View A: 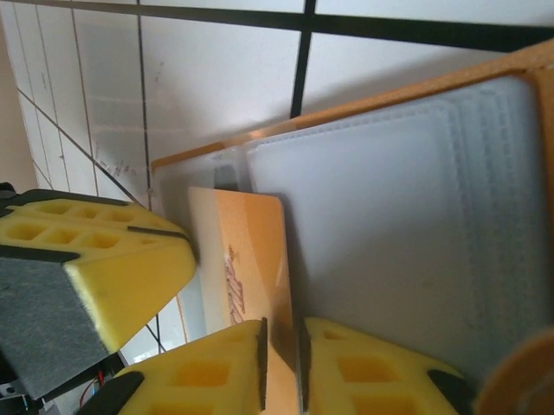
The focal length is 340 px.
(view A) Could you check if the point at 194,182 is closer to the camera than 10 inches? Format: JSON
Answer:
{"result": true}
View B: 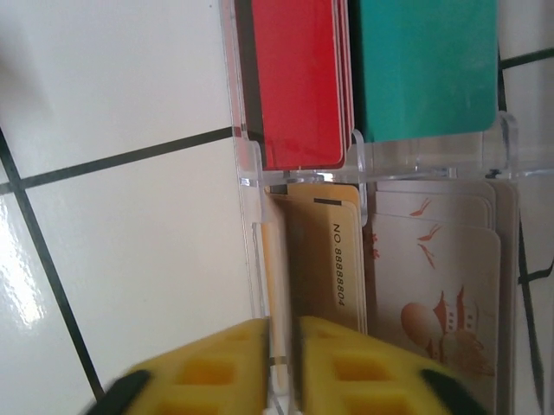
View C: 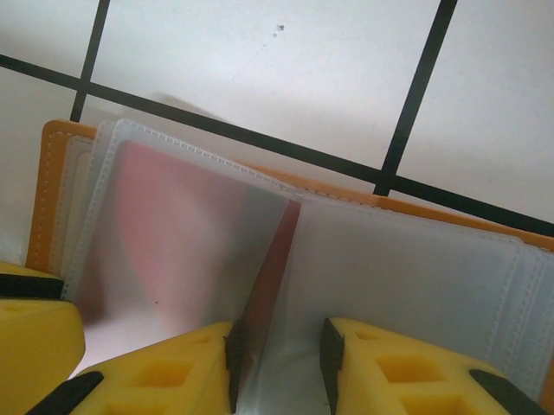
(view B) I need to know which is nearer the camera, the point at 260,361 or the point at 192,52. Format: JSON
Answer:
{"result": "point at 260,361"}
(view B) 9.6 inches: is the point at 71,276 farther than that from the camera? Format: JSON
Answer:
{"result": false}
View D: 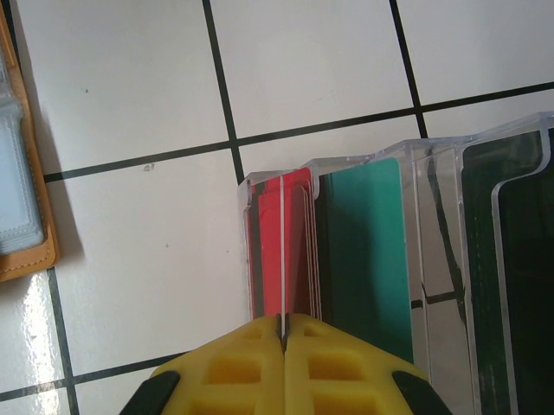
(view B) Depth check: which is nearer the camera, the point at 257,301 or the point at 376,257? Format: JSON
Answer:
{"result": "point at 376,257"}
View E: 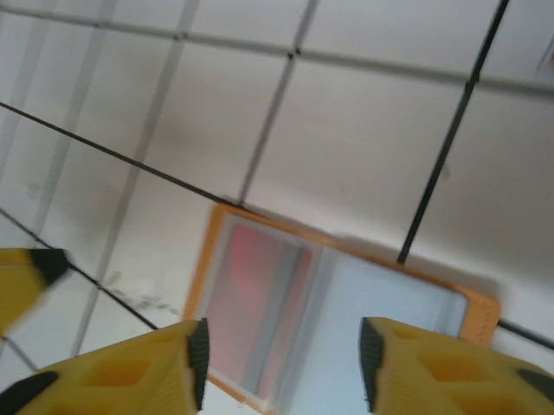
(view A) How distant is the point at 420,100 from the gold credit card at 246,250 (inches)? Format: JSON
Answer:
{"result_in": 2.7}
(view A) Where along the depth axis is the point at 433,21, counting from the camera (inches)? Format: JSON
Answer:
{"result_in": 2.4}
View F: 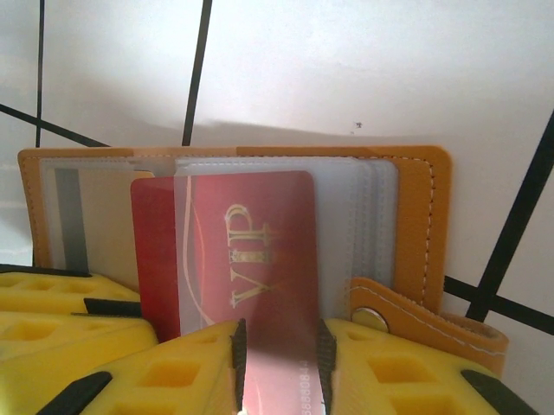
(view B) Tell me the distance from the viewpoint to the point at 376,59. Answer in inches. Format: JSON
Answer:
{"result_in": 3.3}
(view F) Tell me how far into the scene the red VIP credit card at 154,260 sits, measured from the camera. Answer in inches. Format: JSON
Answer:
{"result_in": 4.2}
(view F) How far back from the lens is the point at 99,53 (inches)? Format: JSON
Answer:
{"result_in": 5.4}
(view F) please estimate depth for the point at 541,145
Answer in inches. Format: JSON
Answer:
{"result_in": 2.7}
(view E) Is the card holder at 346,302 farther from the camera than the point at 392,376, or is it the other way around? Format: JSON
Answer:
{"result": "card holder at 346,302"}
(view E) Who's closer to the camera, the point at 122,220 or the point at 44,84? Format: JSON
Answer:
{"result": "point at 122,220"}
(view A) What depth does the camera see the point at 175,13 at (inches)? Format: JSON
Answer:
{"result_in": 4.9}
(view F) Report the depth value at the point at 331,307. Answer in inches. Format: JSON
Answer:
{"result_in": 3.5}
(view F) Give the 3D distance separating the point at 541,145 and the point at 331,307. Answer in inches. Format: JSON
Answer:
{"result_in": 2.3}
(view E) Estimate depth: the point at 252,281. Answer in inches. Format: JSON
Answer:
{"result_in": 7.6}
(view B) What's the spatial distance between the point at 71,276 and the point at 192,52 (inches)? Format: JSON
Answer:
{"result_in": 3.9}
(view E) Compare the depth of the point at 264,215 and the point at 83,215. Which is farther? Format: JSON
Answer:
{"result": "point at 83,215"}
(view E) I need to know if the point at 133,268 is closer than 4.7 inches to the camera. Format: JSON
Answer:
{"result": false}
